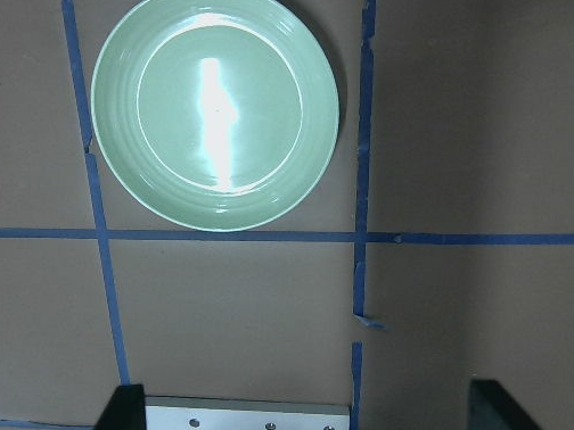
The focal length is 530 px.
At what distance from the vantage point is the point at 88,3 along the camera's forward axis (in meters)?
0.409

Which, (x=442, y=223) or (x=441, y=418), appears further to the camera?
(x=441, y=418)

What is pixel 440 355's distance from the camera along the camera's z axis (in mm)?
515

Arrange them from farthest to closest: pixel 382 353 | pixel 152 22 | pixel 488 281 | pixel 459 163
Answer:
pixel 382 353
pixel 488 281
pixel 459 163
pixel 152 22

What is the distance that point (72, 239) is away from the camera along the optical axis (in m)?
0.492

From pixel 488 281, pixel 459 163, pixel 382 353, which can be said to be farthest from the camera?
pixel 382 353

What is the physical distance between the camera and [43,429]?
1.928 ft

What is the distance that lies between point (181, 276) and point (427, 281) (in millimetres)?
229

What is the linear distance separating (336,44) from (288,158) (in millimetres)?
99

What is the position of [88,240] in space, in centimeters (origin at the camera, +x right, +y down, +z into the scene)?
(-18.8, 2.4, 49.2)

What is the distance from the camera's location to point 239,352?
0.530m

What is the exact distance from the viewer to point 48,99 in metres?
0.441

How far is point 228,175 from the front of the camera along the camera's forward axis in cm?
45.6

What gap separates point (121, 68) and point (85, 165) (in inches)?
3.85

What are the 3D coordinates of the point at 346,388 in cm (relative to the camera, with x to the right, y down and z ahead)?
(6.0, 17.5, 53.7)

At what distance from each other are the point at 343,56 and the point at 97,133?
21.1 centimetres

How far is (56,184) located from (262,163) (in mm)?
191

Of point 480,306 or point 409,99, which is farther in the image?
point 480,306

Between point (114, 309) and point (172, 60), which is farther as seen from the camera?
point (114, 309)

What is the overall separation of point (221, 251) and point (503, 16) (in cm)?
30.2

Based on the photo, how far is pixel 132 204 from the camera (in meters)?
0.475

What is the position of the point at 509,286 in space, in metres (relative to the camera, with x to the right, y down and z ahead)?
(0.199, 0.064, 0.483)

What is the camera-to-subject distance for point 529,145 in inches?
17.04
